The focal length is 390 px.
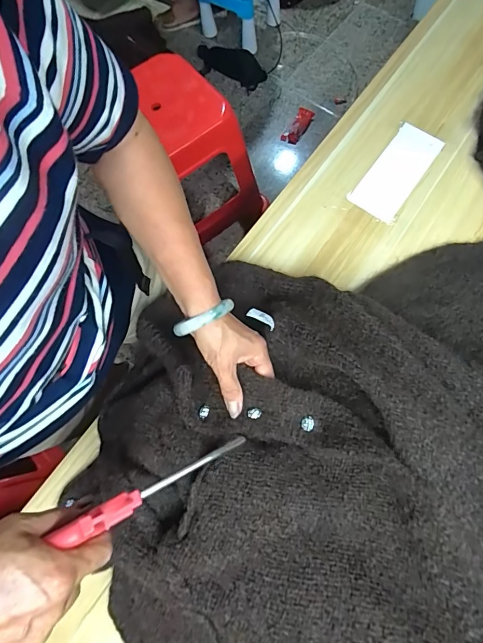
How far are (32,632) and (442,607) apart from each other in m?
0.32

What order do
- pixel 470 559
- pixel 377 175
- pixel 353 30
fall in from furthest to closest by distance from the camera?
pixel 353 30
pixel 377 175
pixel 470 559

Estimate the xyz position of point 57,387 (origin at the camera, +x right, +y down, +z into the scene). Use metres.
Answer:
(-0.170, 0.055, 0.393)

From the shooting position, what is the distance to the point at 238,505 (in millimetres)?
405

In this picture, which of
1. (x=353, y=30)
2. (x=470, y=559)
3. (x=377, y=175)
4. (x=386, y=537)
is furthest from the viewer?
(x=353, y=30)

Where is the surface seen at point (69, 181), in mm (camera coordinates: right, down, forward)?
(-115, -97, 255)

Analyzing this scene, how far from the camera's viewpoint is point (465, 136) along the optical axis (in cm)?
59.2

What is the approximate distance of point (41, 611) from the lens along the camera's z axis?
0.30 meters

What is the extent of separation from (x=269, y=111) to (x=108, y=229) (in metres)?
1.16

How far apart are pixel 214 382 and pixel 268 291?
5.65 inches

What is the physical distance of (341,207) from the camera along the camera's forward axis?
0.59m

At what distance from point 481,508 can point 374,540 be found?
0.10m

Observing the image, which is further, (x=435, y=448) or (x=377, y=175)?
(x=377, y=175)

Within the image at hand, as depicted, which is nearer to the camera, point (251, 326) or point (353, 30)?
point (251, 326)

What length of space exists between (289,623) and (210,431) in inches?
6.82

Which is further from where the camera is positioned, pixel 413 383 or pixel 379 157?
pixel 379 157

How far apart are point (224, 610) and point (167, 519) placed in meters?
0.10

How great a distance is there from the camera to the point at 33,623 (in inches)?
11.83

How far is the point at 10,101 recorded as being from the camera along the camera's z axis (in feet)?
0.65

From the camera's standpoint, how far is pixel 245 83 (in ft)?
4.65

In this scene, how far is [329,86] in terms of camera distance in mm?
1416

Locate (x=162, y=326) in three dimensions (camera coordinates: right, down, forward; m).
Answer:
(-0.100, -0.002, 0.521)

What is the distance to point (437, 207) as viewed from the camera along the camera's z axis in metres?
0.58
